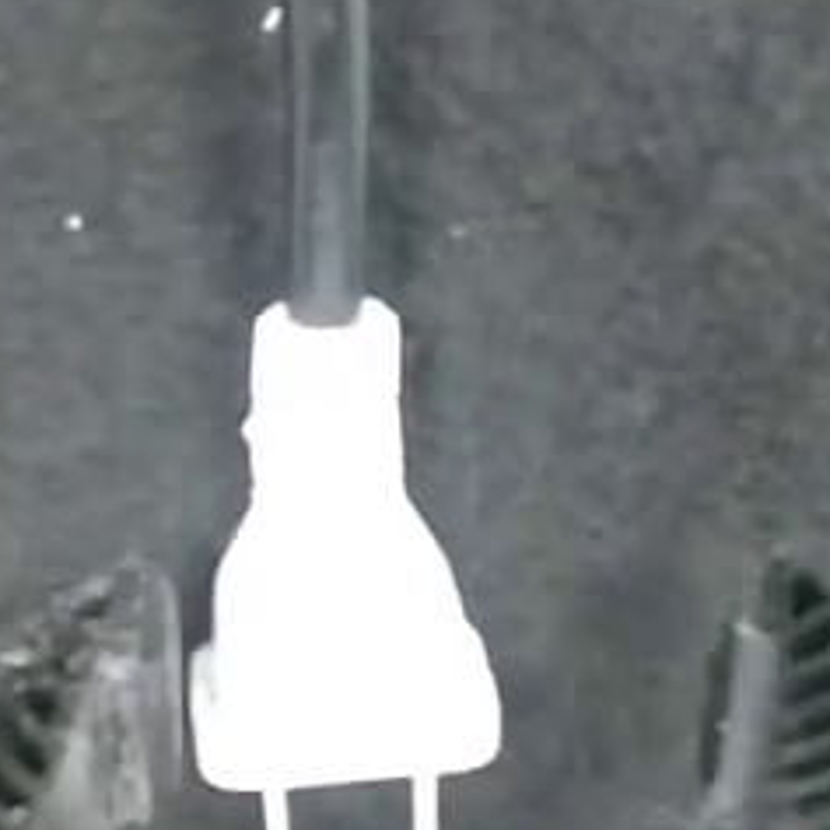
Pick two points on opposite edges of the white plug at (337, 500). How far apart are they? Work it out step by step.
Actual size ≈ 3.6 cm
Opposite edges: (331, 328), (349, 783)
Apparent size = √((349 - 331)² + (783 - 328)²) = 455 px
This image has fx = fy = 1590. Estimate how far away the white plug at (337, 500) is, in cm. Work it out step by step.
Distance from the camera = focal length · actual size / apparent size = 1590 · 3.6 / 455 = 12.6 cm
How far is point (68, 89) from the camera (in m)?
0.111
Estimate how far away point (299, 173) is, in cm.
11.1
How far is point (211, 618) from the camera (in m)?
0.130
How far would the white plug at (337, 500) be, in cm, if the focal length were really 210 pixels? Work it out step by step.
Distance from the camera = focal length · actual size / apparent size = 210 · 3.6 / 455 = 1.7 cm
